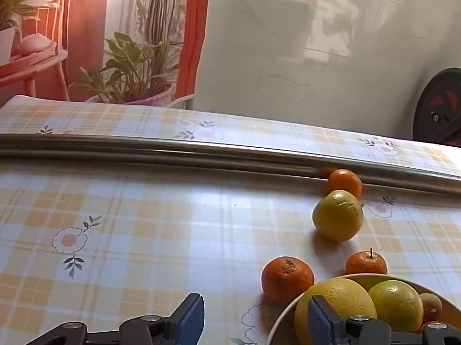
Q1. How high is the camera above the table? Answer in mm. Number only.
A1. 219

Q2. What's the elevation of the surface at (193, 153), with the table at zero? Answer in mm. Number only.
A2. 20

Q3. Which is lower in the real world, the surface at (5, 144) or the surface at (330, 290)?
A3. surface at (5, 144)

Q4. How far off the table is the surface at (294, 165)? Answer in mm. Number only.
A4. 18

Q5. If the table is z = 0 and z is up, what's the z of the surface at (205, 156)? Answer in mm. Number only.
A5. 18

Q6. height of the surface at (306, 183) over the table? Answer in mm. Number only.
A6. 0

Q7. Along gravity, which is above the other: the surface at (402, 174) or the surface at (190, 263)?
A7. surface at (402, 174)

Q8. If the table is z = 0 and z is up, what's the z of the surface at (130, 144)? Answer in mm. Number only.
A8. 24

